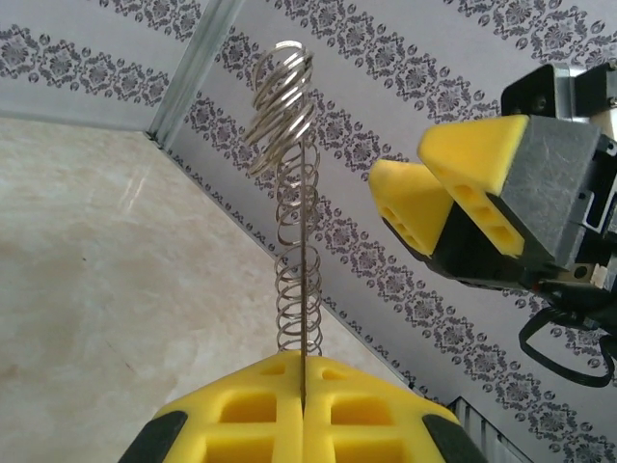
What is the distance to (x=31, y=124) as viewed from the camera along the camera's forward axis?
0.51 meters

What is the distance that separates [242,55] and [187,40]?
10.3 centimetres

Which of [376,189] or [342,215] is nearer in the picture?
[376,189]

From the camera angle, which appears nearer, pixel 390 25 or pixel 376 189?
pixel 376 189

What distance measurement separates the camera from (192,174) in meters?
0.77

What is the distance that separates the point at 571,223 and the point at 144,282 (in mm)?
381

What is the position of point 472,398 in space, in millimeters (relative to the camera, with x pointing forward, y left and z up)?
(596, -271, -260)

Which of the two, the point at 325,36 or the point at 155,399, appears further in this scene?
the point at 325,36

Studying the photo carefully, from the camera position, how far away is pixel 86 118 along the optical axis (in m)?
0.63

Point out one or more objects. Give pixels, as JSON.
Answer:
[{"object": "keyring", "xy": [297, 222]}]

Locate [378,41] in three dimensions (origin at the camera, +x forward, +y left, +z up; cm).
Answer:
(58.3, -11.8, 29.8)

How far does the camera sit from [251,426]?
0.200 feet

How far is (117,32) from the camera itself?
573 mm

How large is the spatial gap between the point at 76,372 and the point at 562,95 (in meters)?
0.37

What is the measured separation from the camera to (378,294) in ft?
2.09

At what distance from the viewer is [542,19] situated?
1.611ft

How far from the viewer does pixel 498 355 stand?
0.57 meters

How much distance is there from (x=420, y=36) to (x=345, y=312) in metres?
0.45
